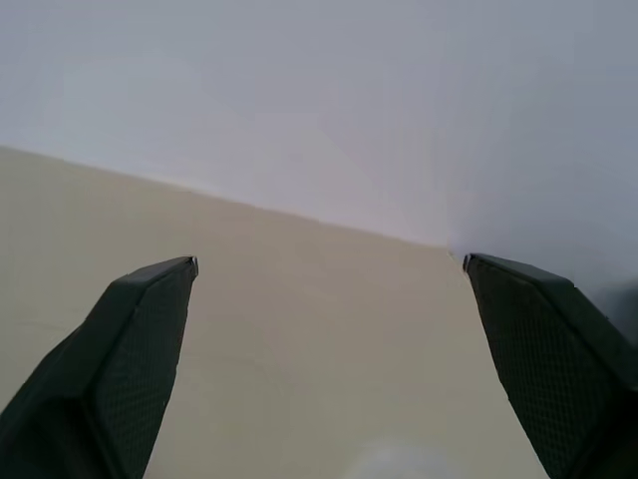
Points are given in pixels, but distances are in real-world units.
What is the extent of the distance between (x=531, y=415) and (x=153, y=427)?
0.07 meters

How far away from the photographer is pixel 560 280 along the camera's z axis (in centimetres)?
7.4

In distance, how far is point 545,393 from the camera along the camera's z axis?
0.07 metres

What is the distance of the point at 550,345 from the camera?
0.07 metres

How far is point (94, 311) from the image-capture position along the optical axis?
2.71 inches

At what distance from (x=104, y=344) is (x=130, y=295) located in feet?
0.04

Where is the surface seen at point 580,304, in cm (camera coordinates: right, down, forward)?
(4.7, 1.2, 6.9)

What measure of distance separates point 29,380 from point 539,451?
0.09 meters

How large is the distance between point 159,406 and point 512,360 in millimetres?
72

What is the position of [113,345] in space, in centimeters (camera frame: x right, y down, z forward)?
(-3.1, 1.6, 6.0)

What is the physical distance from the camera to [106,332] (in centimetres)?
6.2

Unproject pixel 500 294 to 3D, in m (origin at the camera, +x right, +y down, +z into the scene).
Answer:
(0.041, 0.012, 0.085)

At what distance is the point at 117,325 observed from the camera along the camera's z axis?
6.3 centimetres

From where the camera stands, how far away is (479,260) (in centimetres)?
9.9

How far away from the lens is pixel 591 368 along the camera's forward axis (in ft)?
0.19

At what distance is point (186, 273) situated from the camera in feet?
0.32
